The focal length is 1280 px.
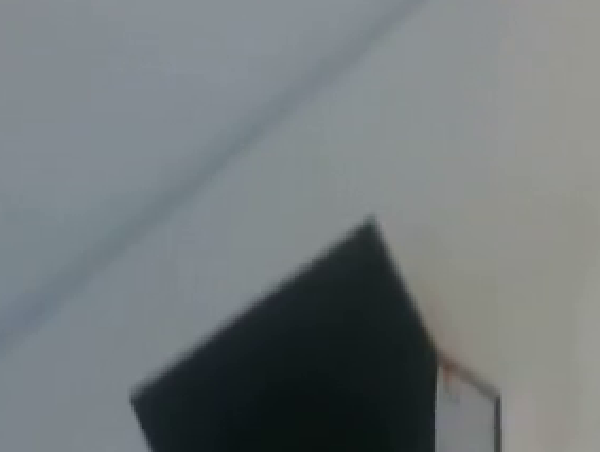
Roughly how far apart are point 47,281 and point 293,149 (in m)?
0.212

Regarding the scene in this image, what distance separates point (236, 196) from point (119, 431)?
18.0 centimetres

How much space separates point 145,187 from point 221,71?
0.108 metres

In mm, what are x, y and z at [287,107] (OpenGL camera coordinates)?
(-8, 78, -853)

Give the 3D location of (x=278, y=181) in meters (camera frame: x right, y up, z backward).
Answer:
(-0.014, 0.029, -0.860)

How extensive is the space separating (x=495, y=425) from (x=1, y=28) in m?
0.432

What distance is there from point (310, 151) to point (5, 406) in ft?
1.210

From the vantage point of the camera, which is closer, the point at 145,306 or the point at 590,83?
the point at 590,83

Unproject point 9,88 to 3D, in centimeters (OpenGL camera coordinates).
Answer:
(-18.2, 8.6, -83.8)

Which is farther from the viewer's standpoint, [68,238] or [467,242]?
[68,238]

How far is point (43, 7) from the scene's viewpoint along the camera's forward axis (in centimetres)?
80.0

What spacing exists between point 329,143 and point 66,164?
17.6 centimetres

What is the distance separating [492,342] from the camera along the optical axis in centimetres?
59.3

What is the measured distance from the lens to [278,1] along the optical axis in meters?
0.803

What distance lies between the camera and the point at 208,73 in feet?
2.740

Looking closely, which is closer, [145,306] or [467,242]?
[467,242]

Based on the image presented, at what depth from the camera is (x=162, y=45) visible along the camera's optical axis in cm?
82.1

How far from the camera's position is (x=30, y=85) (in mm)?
837

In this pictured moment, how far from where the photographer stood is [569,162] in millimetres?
636

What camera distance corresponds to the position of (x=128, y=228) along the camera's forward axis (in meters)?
0.913

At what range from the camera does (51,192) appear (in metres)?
0.893
